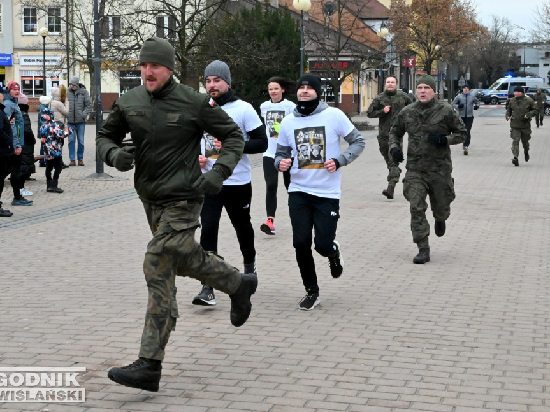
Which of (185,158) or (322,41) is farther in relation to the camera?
(322,41)

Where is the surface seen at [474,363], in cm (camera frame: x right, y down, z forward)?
(114, 90, 514)

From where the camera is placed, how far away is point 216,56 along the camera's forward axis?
80.2 feet

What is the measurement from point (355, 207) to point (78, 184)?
560 cm

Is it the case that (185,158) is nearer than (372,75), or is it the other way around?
(185,158)

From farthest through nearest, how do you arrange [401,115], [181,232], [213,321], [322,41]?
[322,41]
[401,115]
[213,321]
[181,232]

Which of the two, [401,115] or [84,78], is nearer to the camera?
[401,115]

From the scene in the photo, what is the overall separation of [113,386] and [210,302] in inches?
75.6

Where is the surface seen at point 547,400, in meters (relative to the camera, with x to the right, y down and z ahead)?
(1.36, 0.97, 4.47)

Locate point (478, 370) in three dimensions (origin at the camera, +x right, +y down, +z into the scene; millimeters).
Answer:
(1138, 917, 4999)

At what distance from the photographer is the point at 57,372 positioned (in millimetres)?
4857

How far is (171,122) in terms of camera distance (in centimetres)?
465

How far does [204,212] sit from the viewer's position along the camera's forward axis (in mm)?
6553

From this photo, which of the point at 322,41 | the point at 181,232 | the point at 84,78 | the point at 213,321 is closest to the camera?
the point at 181,232

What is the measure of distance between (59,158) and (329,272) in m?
7.82

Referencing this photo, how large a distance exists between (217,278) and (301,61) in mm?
19849

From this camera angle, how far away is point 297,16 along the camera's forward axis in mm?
54651

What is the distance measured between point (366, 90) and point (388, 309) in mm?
52565

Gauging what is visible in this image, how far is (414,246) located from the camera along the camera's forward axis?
9454mm

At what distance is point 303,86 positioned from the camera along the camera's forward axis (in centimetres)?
650

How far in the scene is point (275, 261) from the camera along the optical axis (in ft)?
28.1

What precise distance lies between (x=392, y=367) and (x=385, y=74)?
176 feet

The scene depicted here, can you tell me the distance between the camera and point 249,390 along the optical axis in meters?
4.60
